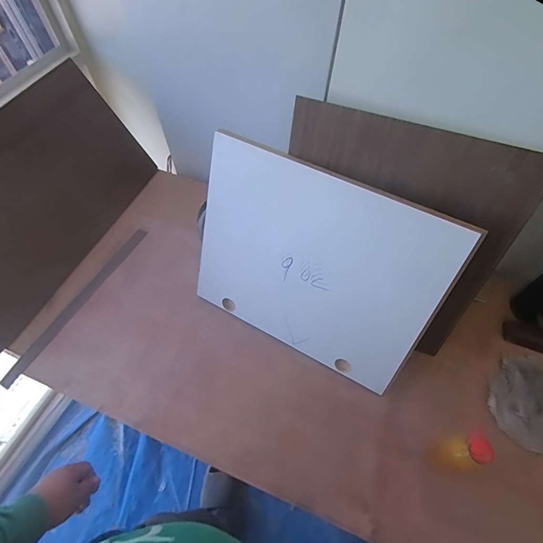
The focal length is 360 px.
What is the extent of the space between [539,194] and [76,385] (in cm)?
90.1

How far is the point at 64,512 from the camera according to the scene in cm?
56.9

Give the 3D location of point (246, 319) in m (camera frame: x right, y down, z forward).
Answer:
(-0.055, 0.106, 0.833)

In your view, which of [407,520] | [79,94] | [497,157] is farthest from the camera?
[79,94]

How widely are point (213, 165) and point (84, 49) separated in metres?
0.558

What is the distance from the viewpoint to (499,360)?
78.1 centimetres

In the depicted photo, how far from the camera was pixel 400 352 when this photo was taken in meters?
0.693

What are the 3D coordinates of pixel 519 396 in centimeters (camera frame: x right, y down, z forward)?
(49.7, 24.8, 73.3)

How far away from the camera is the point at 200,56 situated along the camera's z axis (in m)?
0.984

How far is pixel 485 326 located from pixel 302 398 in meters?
0.452

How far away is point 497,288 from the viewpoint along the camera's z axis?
85.9cm

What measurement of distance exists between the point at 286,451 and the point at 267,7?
108.9 cm

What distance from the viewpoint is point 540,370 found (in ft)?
2.525

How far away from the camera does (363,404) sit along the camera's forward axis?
745 mm

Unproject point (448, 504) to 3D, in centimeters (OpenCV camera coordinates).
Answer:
(31.1, 40.5, 65.9)

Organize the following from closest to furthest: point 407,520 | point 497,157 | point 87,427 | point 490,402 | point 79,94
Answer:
point 497,157
point 407,520
point 490,402
point 79,94
point 87,427

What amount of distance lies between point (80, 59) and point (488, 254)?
103.8 centimetres

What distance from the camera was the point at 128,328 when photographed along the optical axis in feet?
2.743

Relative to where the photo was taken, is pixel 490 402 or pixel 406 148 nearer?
pixel 406 148

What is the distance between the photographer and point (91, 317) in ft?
2.798

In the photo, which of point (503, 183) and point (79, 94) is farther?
point (79, 94)

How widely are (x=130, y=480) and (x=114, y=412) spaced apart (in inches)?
26.27

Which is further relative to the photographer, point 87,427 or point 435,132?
point 87,427
